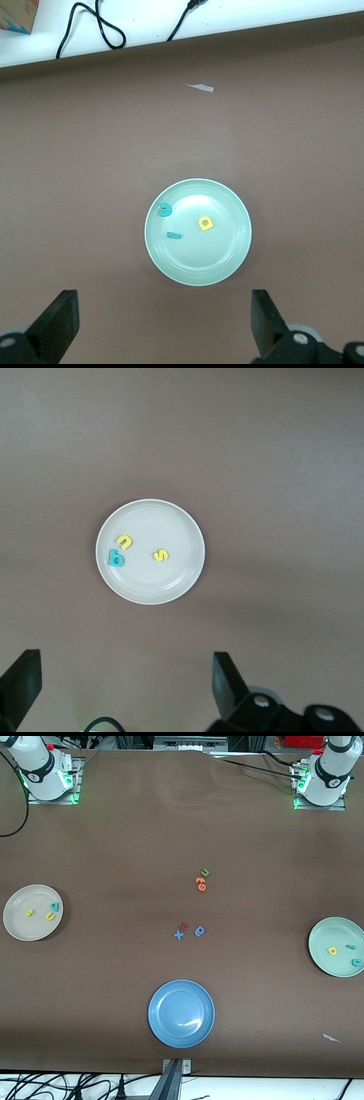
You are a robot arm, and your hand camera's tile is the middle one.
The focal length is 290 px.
Question: Please check if the fingers are aligned to the beige plate at [155, 584] within 0.04 meters. Return a boolean.
Answer: false

Question: If the end effector travels 0.5 meters straight along where it's pointed, does it stop short of the beige plate at [155, 584]? Return a boolean.
Answer: false

